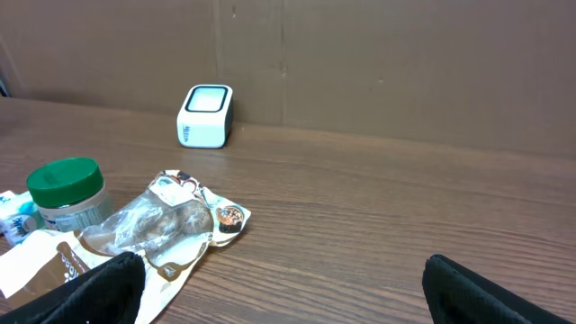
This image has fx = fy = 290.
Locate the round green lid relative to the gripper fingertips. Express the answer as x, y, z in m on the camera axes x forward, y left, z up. [0.205, 0.226, 0.013]
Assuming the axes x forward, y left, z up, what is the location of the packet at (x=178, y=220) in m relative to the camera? [0.324, 0.119, -0.066]
